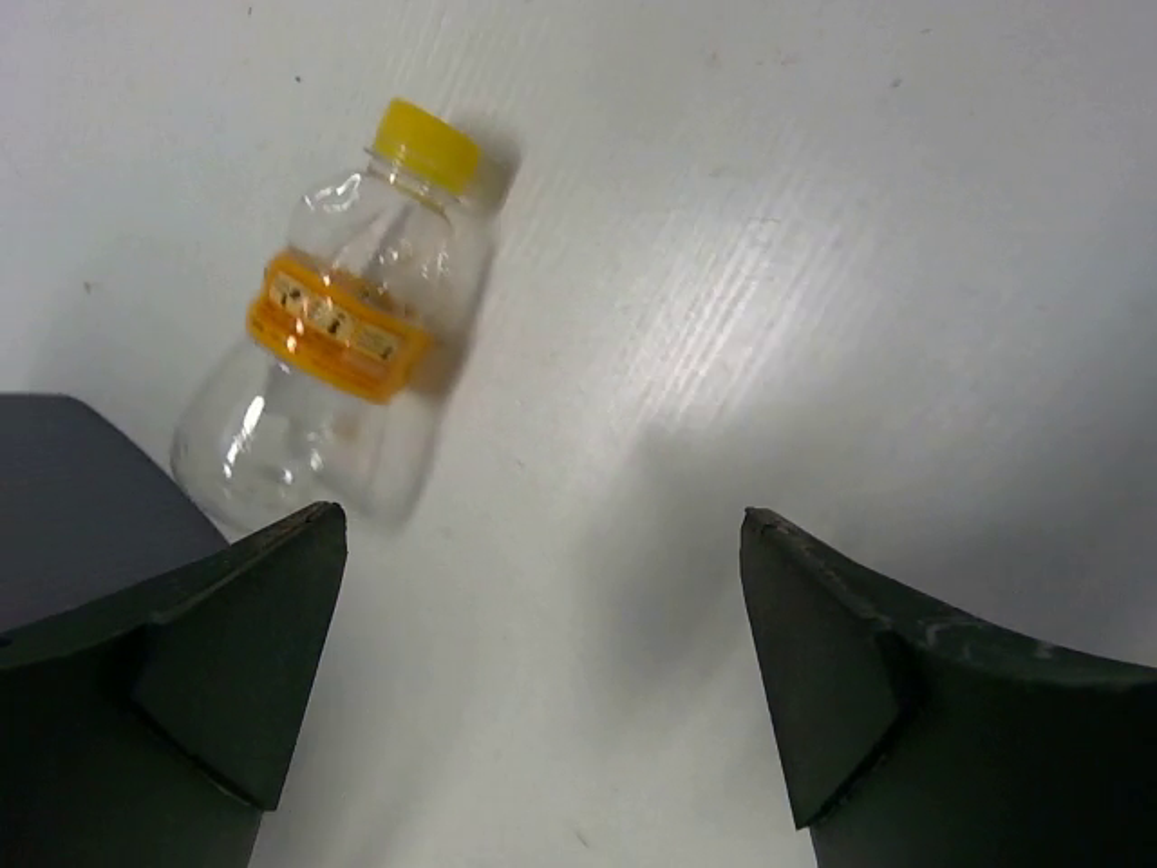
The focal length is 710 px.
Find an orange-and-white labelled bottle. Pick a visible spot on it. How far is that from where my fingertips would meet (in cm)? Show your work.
Where the fingertips would meet: pixel (539, 520), depth ≈ 14.9 cm
Orange-and-white labelled bottle: pixel (358, 308), depth ≈ 21.4 cm
Forward = object depth − fingertip depth = 21.4 − 14.9 = 6.5 cm
Right of the fingertips ≈ -5.7 cm
Down from the fingertips ≈ -5.7 cm
Distance = √(forward² + right² + down²) = √(6.5² + (-5.7)² + (-5.7)²) = 10.4 cm
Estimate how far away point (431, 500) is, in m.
0.27
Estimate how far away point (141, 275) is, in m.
0.32
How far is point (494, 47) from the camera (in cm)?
23.8
